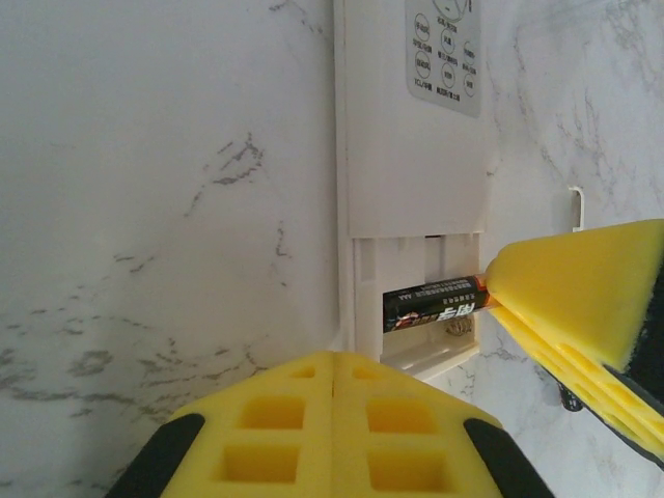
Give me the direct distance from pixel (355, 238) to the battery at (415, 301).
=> 24 millimeters.
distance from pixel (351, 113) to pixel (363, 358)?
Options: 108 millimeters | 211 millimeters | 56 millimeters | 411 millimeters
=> 56 millimeters
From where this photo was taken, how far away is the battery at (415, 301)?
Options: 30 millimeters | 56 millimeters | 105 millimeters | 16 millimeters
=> 105 millimeters
